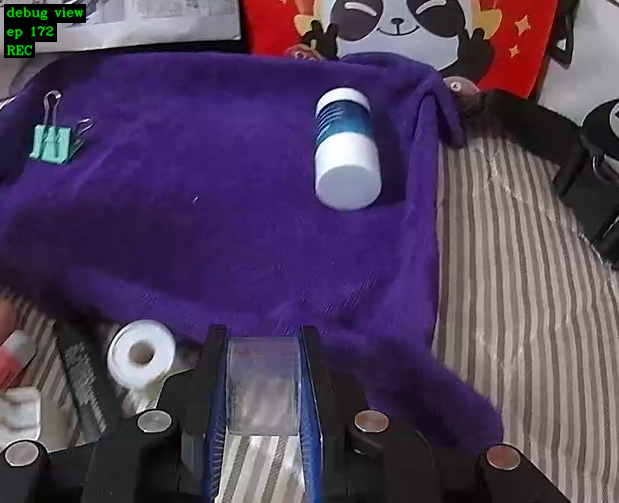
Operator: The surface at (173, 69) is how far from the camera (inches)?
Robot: 12.2 inches
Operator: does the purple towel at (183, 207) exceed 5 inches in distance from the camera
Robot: yes
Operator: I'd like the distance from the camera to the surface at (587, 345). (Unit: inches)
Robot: 7.7 inches
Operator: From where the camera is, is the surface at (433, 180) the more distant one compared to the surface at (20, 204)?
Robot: no
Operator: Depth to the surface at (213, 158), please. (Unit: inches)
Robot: 10.9 inches
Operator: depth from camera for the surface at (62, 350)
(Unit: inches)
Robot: 7.4 inches
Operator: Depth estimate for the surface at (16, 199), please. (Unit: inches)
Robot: 10.2 inches
